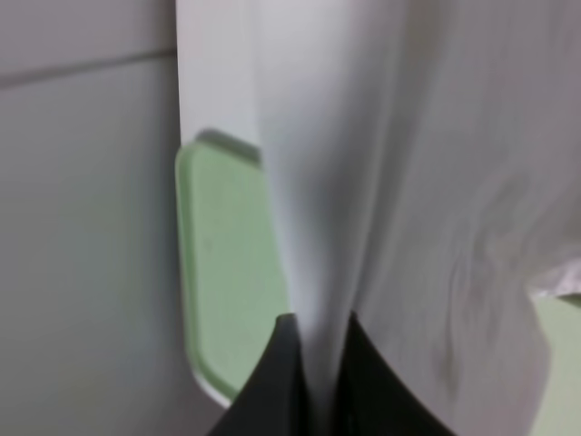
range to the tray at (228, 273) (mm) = 479
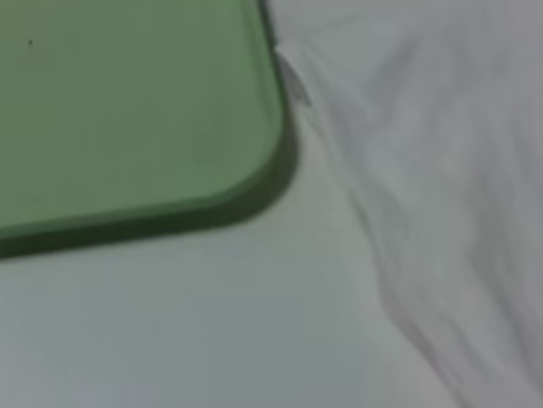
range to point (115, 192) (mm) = 399
